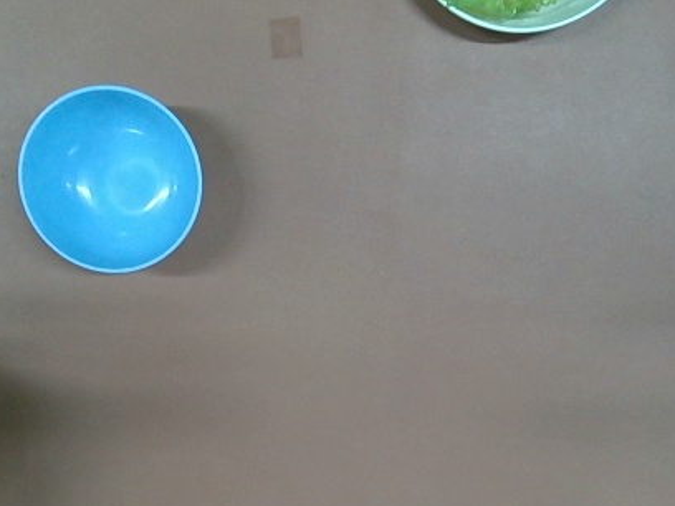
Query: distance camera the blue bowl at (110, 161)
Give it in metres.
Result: I'd say 0.512 m.
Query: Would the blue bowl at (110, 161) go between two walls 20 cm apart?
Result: yes
